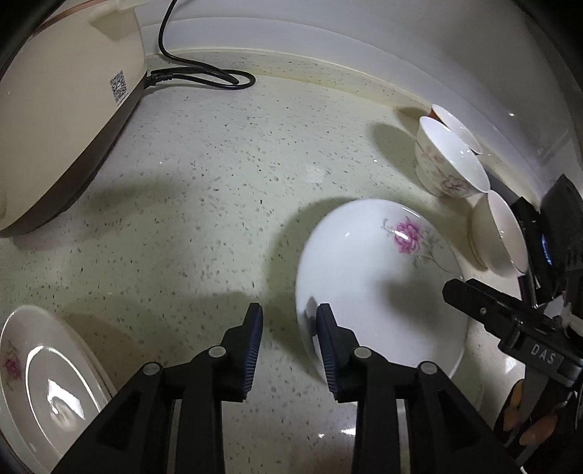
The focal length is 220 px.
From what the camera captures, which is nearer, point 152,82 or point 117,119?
point 117,119

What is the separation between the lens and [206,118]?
7.50 inches

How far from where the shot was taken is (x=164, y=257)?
0.13 metres

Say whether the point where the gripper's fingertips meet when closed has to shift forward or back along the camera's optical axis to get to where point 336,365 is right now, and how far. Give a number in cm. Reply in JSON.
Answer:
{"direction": "back", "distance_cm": 5.8}

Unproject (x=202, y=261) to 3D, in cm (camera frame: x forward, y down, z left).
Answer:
(13.7, 0.7, 5.4)

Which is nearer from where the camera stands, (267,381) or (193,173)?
(267,381)

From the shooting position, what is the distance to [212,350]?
0.08m

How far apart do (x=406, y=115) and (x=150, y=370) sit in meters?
0.44

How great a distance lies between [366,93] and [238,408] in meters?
0.41

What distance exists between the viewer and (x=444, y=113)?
0.24 m

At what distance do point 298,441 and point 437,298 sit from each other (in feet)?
0.47

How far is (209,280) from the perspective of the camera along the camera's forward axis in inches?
5.24

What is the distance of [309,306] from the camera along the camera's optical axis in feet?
0.41

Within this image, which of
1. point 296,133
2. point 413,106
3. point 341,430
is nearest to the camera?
point 341,430

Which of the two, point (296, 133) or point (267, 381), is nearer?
point (267, 381)

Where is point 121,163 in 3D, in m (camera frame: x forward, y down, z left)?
(0.152, -0.080, 0.151)

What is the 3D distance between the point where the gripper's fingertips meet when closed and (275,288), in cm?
1.6

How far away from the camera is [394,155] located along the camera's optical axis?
0.748 feet

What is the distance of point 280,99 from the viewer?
0.23m

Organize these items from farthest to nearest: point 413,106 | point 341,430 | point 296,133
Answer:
point 413,106
point 296,133
point 341,430

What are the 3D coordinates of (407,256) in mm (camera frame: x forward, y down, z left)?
(157, 5, -95)

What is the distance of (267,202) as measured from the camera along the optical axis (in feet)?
0.54

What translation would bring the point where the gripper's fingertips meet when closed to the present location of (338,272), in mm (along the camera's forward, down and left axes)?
(14, -20, -35)

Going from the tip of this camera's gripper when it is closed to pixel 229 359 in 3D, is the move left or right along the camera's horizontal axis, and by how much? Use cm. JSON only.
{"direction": "left", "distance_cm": 2.1}

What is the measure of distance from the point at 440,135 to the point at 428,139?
0.250 feet

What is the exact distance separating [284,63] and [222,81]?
0.09 m

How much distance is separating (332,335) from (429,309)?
10.5 centimetres
